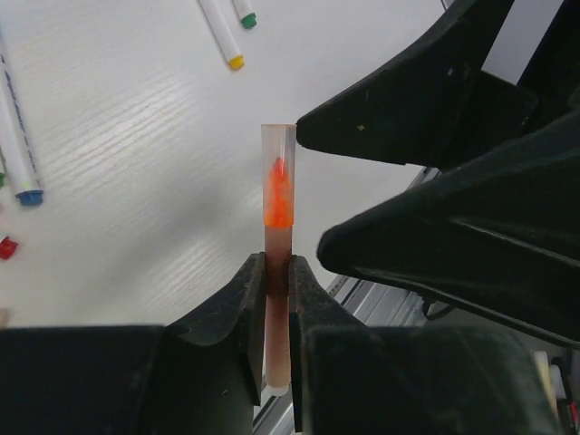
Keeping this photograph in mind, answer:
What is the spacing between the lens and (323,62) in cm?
34.0

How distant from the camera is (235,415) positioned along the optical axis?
7.1 cm

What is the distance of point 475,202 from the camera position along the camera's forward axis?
0.279ft

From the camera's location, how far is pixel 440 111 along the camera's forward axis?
16.5 centimetres

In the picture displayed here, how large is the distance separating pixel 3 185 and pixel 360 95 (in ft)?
0.63

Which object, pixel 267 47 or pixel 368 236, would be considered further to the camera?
pixel 267 47

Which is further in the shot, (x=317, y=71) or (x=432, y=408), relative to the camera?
(x=317, y=71)

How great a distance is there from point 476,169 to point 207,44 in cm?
24.6

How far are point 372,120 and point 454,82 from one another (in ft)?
0.13

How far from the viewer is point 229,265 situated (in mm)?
264

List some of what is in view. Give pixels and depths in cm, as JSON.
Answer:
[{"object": "orange pen", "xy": [279, 204], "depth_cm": 13.4}]

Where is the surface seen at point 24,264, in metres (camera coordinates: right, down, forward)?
(-0.147, 0.023, 0.192)

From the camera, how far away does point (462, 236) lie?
91 mm

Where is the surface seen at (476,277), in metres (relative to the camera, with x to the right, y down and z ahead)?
(0.052, 0.016, 0.099)

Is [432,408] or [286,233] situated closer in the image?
[432,408]

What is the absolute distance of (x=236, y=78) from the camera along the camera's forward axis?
0.28 m

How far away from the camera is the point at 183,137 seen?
251mm

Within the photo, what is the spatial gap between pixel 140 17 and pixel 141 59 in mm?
29
